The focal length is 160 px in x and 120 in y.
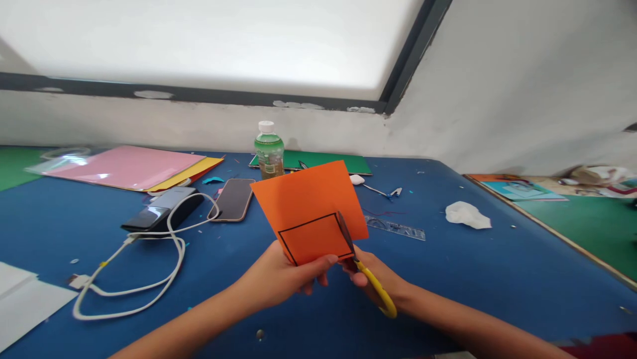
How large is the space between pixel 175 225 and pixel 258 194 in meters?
0.283

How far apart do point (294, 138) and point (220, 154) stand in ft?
0.929

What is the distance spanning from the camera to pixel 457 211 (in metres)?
0.406

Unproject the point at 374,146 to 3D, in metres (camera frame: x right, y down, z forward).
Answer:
(0.258, -0.184, 0.641)

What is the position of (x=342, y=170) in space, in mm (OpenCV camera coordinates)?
(35, -15, 174)

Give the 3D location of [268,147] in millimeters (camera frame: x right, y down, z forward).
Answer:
(-90, -92, 330)

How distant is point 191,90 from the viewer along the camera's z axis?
447mm

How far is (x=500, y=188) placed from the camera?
798 millimetres

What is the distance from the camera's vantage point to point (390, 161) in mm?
636

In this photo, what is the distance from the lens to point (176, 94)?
448 mm

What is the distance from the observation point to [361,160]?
60.6cm

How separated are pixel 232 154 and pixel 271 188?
0.503 m

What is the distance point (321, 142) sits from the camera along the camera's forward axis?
2.016 ft

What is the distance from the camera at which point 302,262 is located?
0.178 meters

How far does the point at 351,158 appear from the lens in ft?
1.994

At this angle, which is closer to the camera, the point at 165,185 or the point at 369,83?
the point at 165,185

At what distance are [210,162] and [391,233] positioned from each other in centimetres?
58.2

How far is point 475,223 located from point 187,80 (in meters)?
0.898

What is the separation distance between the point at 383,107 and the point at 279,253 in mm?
612

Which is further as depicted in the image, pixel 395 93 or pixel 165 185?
pixel 395 93
